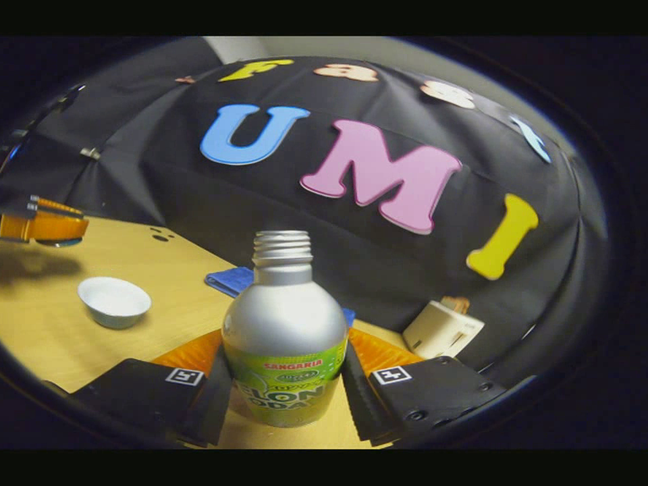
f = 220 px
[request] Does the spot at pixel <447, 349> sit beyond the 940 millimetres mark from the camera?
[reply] No
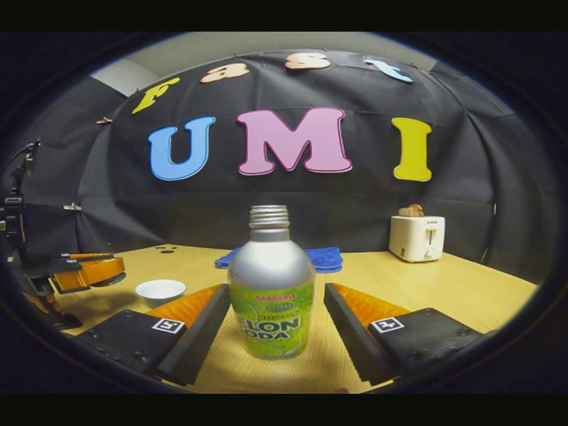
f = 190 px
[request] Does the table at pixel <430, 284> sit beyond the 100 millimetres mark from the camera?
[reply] Yes
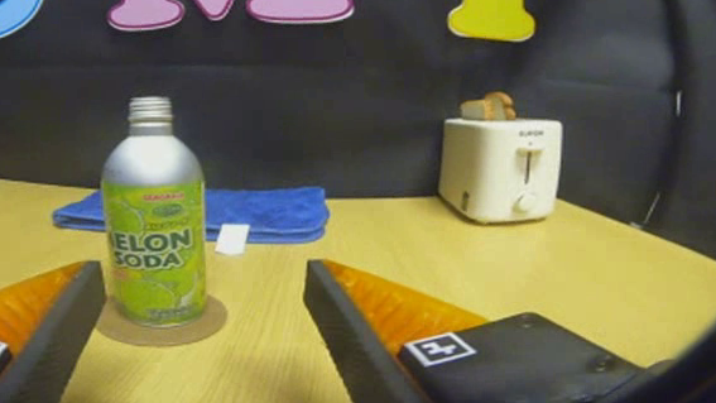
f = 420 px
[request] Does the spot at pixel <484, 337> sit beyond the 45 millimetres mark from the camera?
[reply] Yes
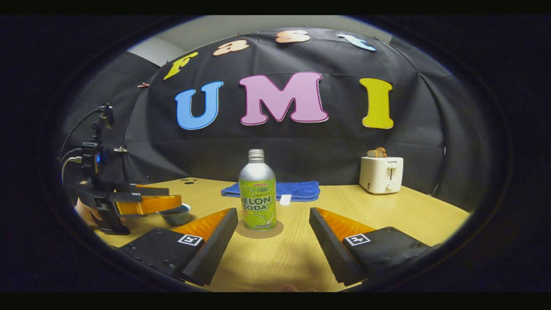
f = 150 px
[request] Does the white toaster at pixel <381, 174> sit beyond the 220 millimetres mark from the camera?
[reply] Yes
